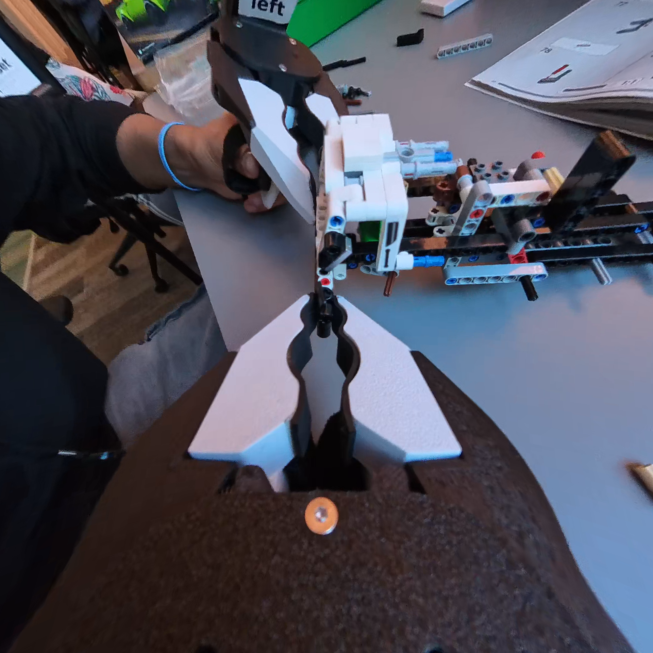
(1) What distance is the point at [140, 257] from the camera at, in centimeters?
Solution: 160 centimeters.
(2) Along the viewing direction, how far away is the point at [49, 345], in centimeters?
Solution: 31 centimeters.
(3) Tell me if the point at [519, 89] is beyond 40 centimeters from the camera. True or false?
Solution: False.
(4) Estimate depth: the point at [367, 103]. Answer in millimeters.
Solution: 318 millimeters.
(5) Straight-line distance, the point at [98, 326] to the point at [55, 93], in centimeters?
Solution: 124 centimeters.
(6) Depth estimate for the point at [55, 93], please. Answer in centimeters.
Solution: 50 centimeters.
